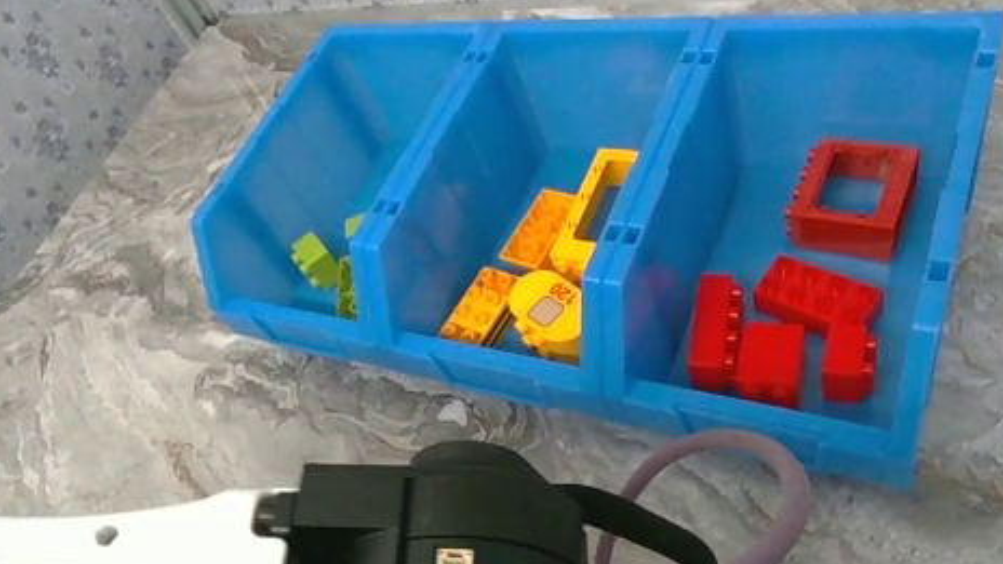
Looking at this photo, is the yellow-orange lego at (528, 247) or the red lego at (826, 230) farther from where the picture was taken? the yellow-orange lego
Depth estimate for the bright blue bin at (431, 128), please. about 54.0 cm
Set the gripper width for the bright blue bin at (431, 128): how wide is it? about 24.9 cm
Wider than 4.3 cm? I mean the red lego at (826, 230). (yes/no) yes
